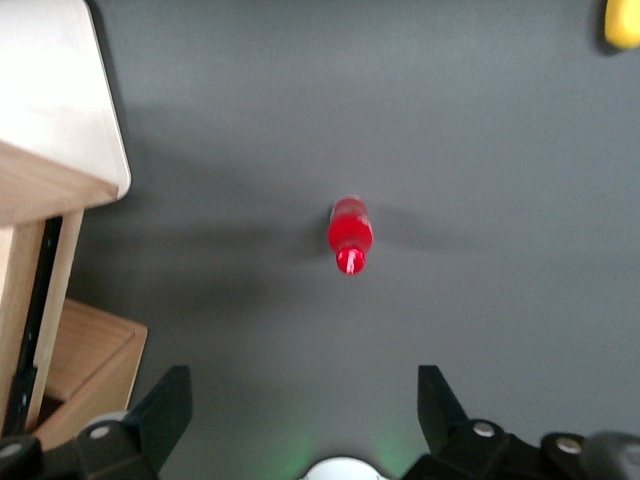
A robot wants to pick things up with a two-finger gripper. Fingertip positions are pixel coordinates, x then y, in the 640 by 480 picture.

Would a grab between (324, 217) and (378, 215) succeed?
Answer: No

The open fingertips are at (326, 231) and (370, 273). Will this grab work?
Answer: Yes

